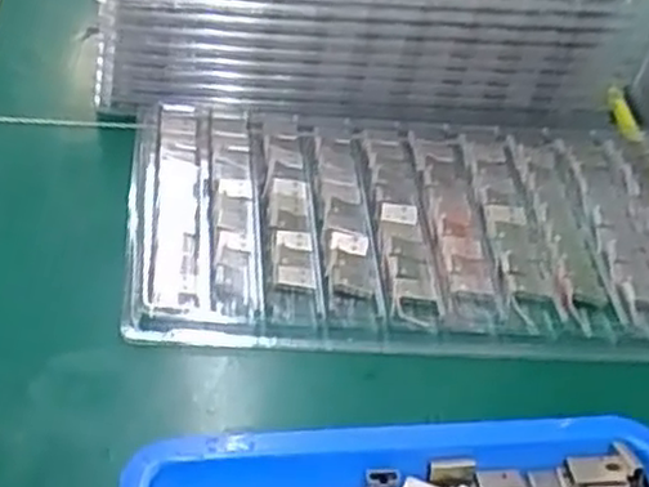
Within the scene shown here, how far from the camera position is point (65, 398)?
381 mm

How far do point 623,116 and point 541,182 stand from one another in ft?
0.257

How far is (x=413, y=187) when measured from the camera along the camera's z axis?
0.501 m

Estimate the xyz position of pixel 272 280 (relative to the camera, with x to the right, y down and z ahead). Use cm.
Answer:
(-2.5, 1.7, 44.0)

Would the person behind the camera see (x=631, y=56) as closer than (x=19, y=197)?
No

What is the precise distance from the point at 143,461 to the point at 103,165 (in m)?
0.204

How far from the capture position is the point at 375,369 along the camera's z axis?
41.9 cm

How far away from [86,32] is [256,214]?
178mm

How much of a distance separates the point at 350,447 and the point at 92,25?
323 millimetres

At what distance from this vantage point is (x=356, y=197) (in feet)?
1.601

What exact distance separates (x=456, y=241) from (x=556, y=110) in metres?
0.128

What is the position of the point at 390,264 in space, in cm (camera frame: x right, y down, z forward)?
(3.1, 1.0, 45.6)

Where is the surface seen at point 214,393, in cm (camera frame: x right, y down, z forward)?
(-4.8, 6.5, 39.7)

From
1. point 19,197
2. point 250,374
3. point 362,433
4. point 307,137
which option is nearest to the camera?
point 362,433

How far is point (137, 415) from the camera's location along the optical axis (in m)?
0.385

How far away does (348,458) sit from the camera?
359 millimetres

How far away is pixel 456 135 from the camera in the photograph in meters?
0.535

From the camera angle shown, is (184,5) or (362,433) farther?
(184,5)

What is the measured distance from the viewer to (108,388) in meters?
0.391

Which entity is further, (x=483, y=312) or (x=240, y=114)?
(x=240, y=114)

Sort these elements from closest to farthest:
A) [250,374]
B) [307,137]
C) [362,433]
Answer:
[362,433], [250,374], [307,137]

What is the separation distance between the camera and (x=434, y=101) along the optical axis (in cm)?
54.6

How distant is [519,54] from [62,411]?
0.317 metres
